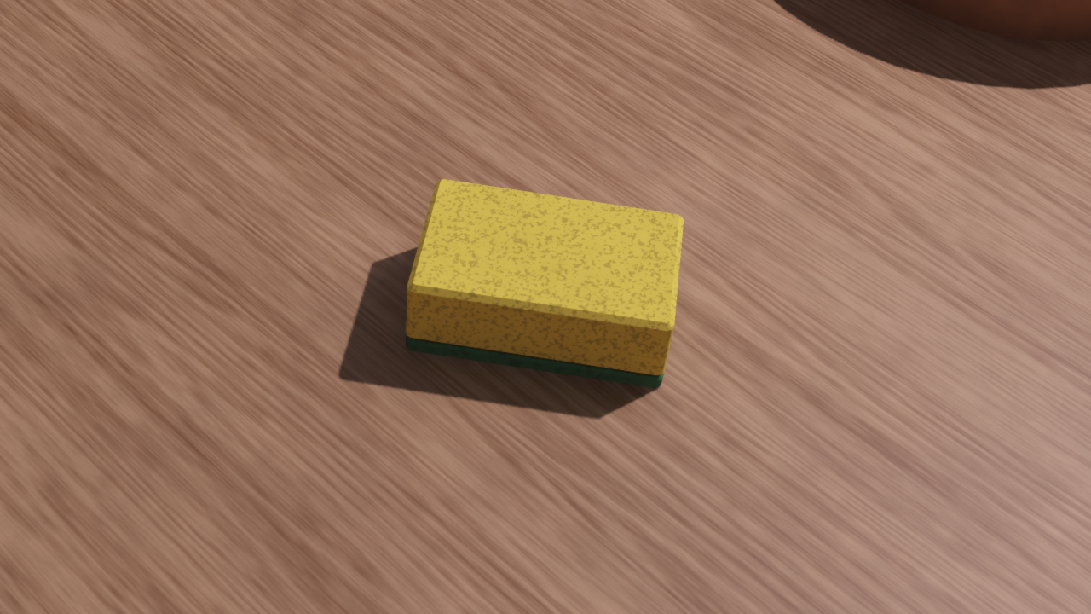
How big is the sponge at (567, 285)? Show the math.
Physical size ≈ 9.5 cm
Endpoints: (413, 262), (675, 302)
Apparent size = √((675 - 413)² + (302 - 262)²) = 265 px
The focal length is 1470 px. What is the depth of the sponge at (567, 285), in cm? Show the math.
Distance from the camera = focal length · physical size / apparent size = 1470 · 9.5 / 265 = 52.7 cm
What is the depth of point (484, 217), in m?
0.547
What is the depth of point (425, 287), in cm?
51.9
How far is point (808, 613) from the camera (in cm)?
47.8
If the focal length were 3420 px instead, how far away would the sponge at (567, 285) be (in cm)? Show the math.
Distance from the camera = focal length · physical size / apparent size = 3420 · 9.5 / 265 = 122.6 cm
